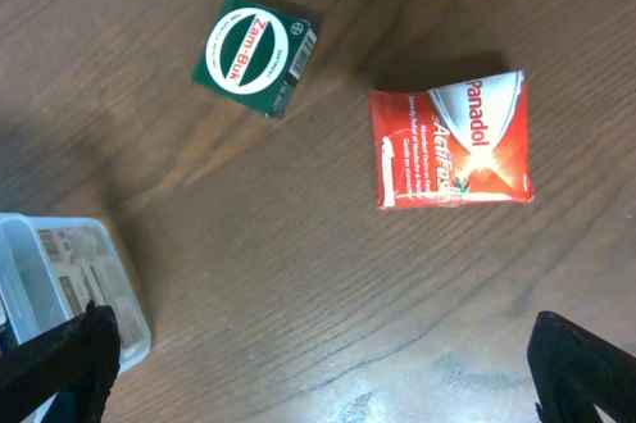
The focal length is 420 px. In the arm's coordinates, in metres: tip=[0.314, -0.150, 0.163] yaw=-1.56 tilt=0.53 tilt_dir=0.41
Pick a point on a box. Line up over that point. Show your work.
Box: pixel (259, 45)
Where the gripper would land: (385, 262)
Gap right in the picture ≈ -0.076 m
Gap up in the picture ≈ 0.135 m
Picture right, in the arm's axes = (cos(yaw), sin(yaw)) = (cos(-1.56), sin(-1.56)) = (0.011, -1.000)
Picture up, in the arm's axes = (-sin(yaw), cos(yaw)) = (1.000, 0.011)
Move = gap right × picture right + gap up × picture up = -0.076 × (0.011, -1.000) + 0.135 × (1.000, 0.011) = (0.134, 0.077) m
Goal = tip + move = (0.314, -0.150) + (0.134, 0.077) = (0.448, -0.073) m
Length of the move = √(0.134² + 0.077²) = 0.155 m
Already lined up (within 0.02 m)? 0.155 ≥ 0.02, so no
